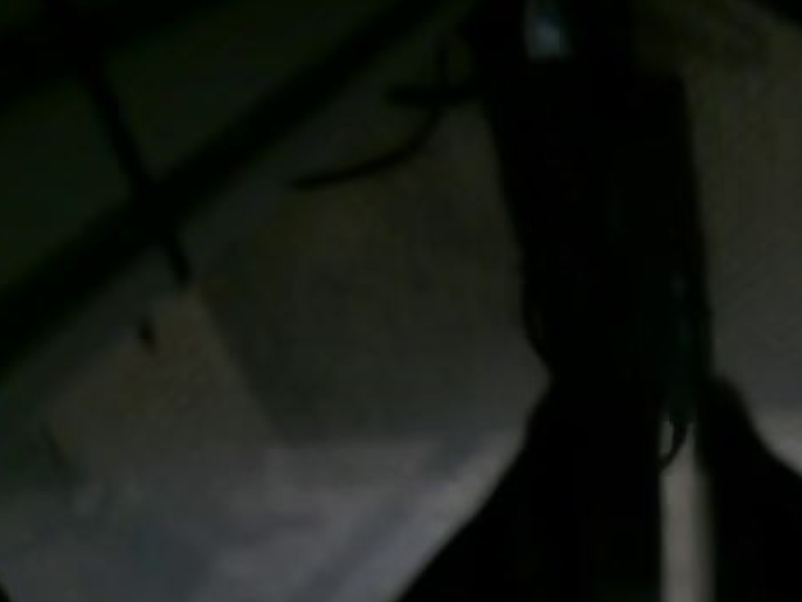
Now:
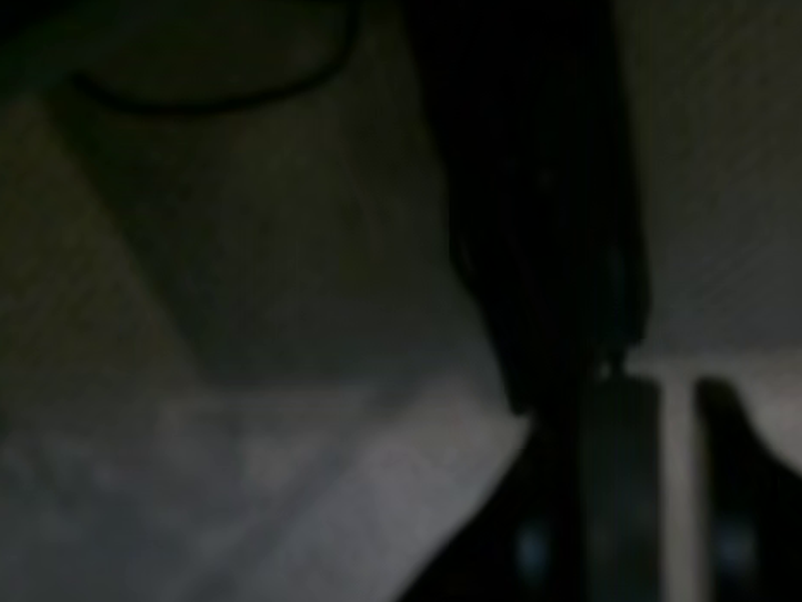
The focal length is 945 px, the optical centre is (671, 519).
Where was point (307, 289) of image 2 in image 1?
[379, 350]
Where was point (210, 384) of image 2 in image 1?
[282, 439]
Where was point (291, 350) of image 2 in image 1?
[361, 407]
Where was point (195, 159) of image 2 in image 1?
[277, 228]
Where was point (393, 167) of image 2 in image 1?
[467, 236]
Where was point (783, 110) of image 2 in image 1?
out of view
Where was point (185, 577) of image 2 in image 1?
out of view
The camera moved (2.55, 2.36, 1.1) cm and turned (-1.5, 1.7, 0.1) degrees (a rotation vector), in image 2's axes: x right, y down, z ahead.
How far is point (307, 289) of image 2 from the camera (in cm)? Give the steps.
Same point in image 1: (379, 350)
Lens distortion: small
Without the rotation = (379, 350) rotated by (1.5, -1.7, -0.1) degrees = (346, 323)
Shift in x = 346 - 307 = 39 px
Pixels from centre = 346 - 671 = -325 px
Depth = (focal length * move right - pixels from centre * move ahead) / shift = (945 * 2.55 - (-325) * 1.1) / 39 = (2409.75 - (-357.5)) / 39 = 2767.25 / 39 = 71.0 cm
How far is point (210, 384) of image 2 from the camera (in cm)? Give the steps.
Same point in image 1: (282, 439)
Lens distortion: small
Without the rotation = (282, 439) rotated by (1.5, -1.7, -0.1) degrees = (248, 414)
Shift in x = 248 - 210 = 38 px
Pixels from centre = 248 - 671 = -423 px
Depth = (focal length * move right - pixels from centre * move ahead) / shift = (945 * 2.55 - (-423) * 1.1) / 38 = (2409.75 - (-465.3)) / 38 = 2875.05 / 38 = 75.7 cm
